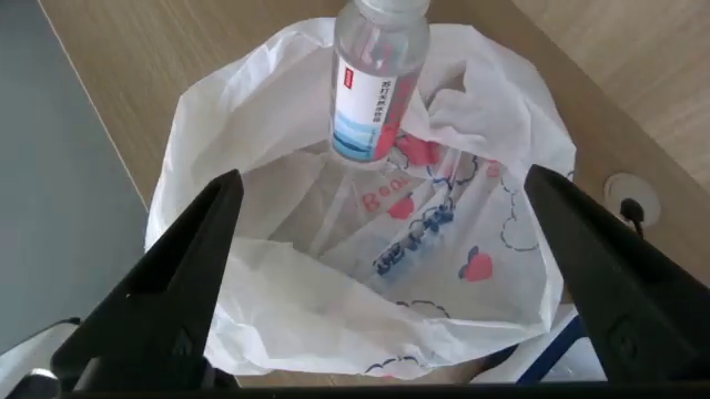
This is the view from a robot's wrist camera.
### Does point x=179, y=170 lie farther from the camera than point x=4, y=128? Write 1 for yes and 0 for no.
0

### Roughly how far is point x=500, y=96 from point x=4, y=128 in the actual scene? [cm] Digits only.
132.6

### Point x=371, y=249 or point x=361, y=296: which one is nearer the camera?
point x=361, y=296

